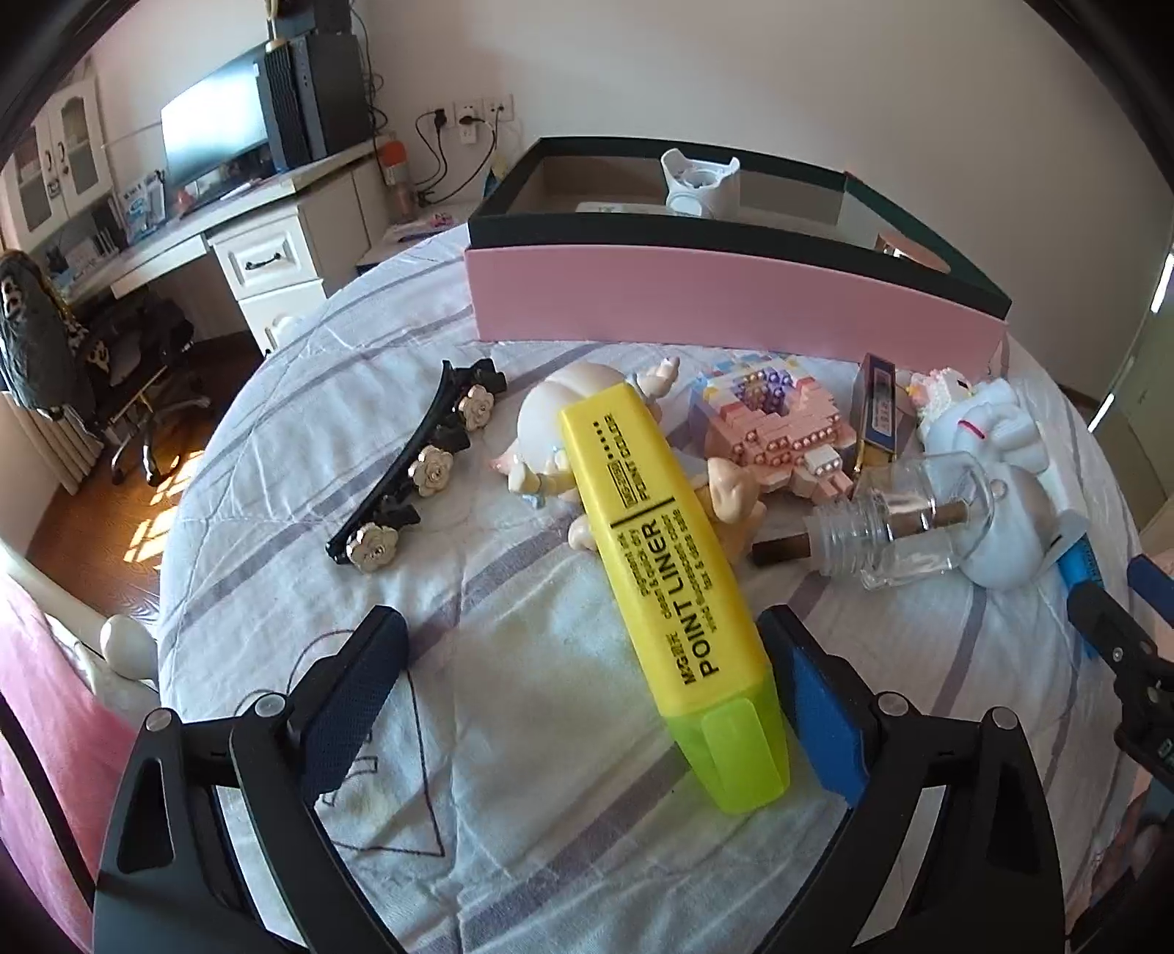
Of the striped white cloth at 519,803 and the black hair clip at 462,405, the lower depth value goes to the striped white cloth.
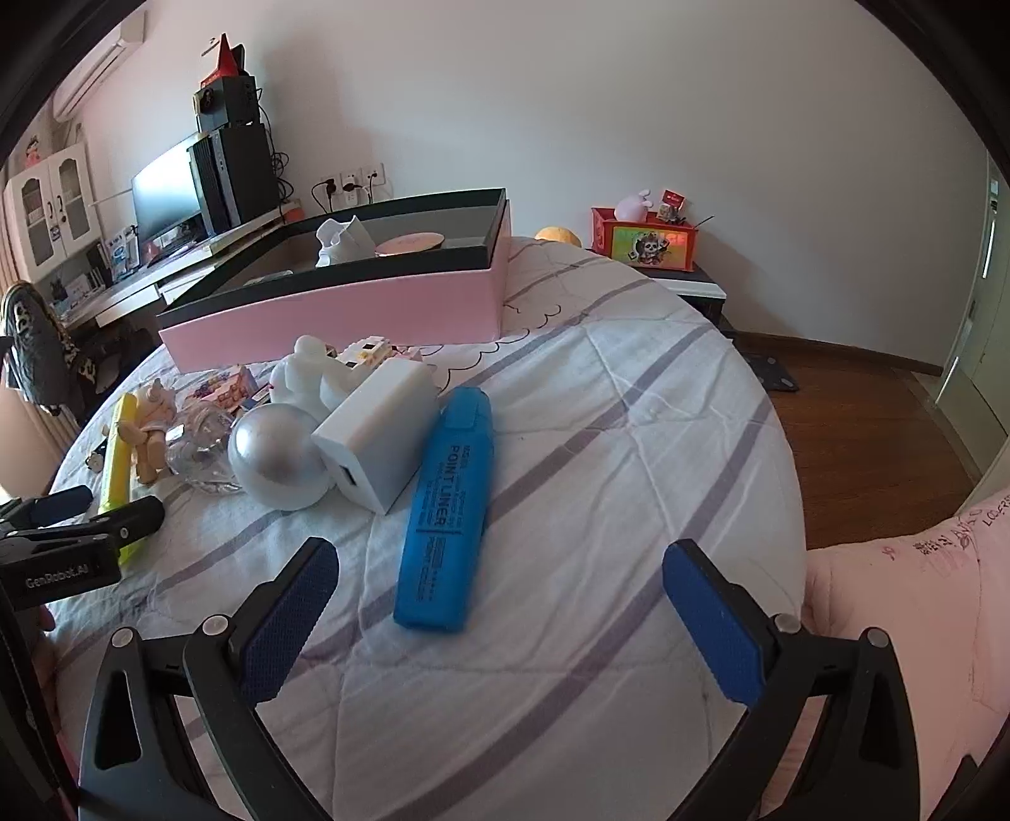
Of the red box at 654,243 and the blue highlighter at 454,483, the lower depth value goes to the blue highlighter.
